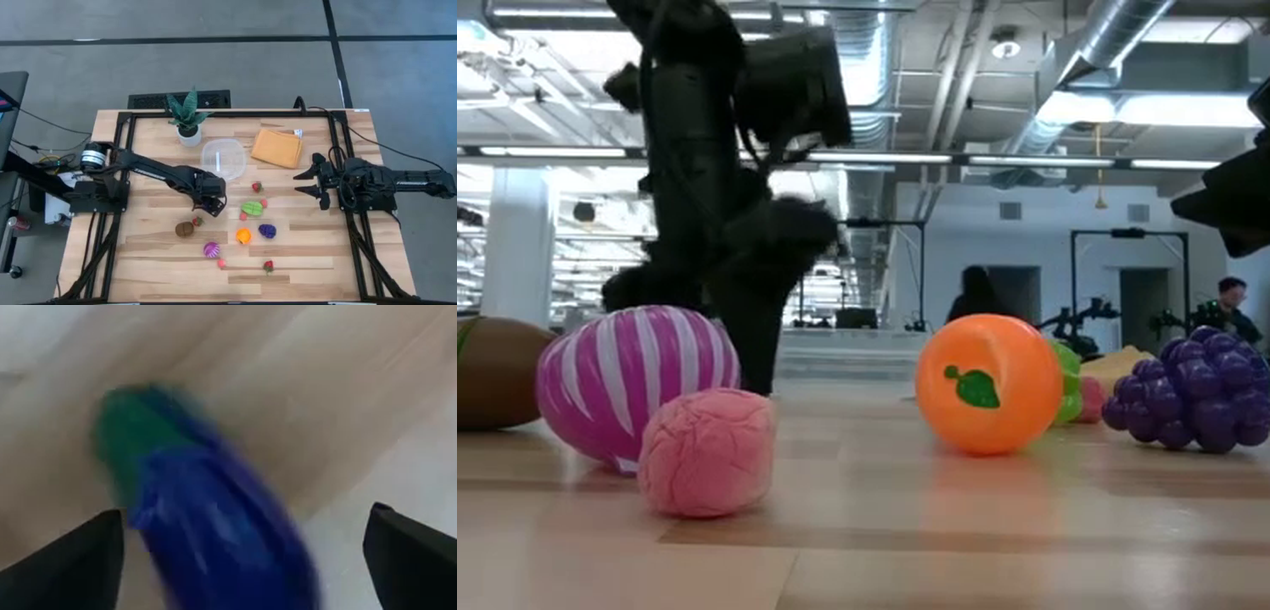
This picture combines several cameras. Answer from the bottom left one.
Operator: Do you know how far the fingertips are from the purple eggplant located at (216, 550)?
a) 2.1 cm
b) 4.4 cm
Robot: a)
